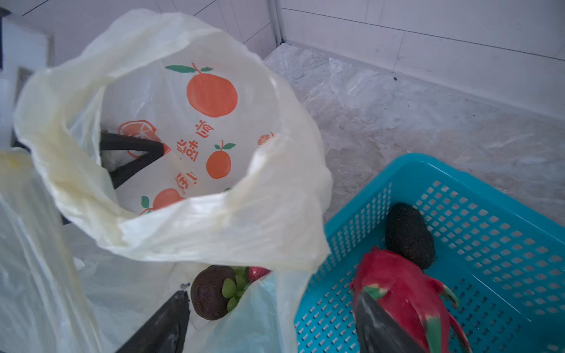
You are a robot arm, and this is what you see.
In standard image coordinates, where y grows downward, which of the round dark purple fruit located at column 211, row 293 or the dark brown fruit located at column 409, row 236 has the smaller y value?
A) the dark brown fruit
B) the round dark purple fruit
A
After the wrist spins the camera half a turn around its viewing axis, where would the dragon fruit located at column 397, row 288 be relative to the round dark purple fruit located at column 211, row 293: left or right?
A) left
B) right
A
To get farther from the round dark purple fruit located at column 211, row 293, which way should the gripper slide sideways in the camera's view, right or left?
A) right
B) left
A
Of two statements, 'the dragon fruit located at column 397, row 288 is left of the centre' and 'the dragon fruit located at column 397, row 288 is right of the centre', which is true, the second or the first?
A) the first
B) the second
B
